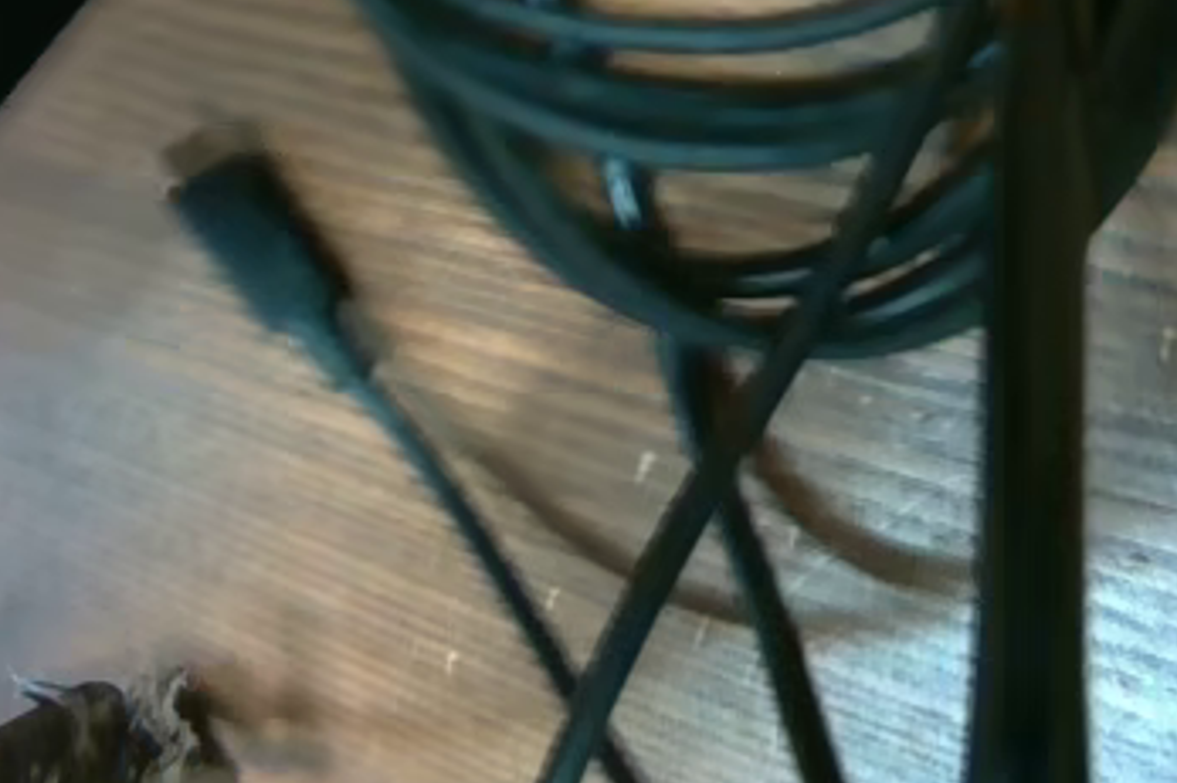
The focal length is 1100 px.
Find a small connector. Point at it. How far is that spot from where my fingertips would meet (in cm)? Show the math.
Where the fingertips would meet: at (711, 750), depth ≈ 9.5 cm
Small connector: at (235, 201), depth ≈ 15.1 cm
Ahead = object depth - fingertip depth = 15.1 - 9.5 = 5.6 cm
Right of the fingertips ≈ -6.5 cm
Down from the fingertips ≈ -5.5 cm
Distance = √(ahead² + right² + down²) = √(5.6² + (-6.5)² + (-5.5)²) = 10.2 cm
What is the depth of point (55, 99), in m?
0.164
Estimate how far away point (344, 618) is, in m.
0.170
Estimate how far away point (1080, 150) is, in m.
0.096
